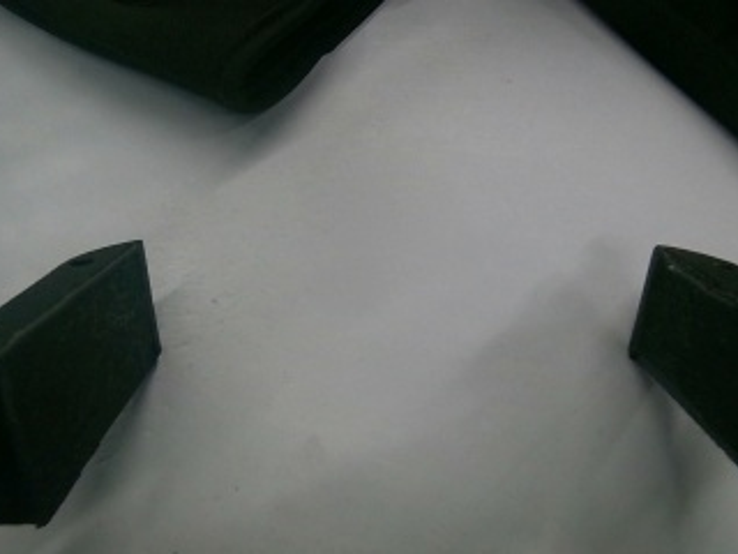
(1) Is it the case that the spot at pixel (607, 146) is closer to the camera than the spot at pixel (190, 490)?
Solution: no
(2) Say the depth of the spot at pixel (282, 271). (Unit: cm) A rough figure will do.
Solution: 10
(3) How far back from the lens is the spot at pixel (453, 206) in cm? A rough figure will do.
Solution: 11
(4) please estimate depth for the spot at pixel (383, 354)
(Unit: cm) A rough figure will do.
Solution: 10
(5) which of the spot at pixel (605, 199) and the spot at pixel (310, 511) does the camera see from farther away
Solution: spot at pixel (605, 199)
